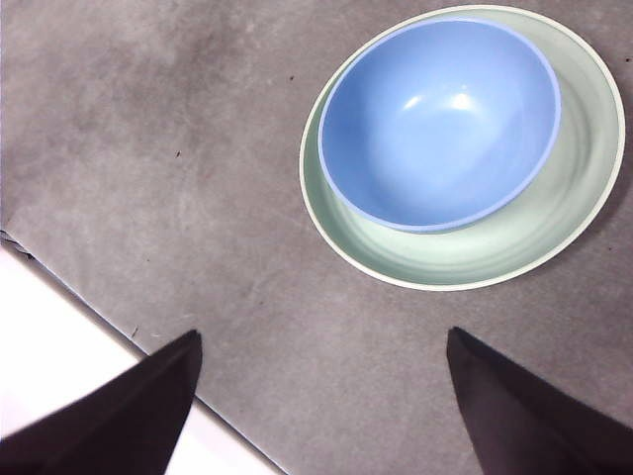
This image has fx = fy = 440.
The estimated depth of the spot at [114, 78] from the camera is 46.5 cm.
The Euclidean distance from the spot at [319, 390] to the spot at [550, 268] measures 16.2 cm.
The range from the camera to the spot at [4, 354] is 40.4 cm.
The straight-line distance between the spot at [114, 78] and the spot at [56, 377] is 29.6 cm.
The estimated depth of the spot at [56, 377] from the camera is 37.3 cm.
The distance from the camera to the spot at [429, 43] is 29.3 cm.
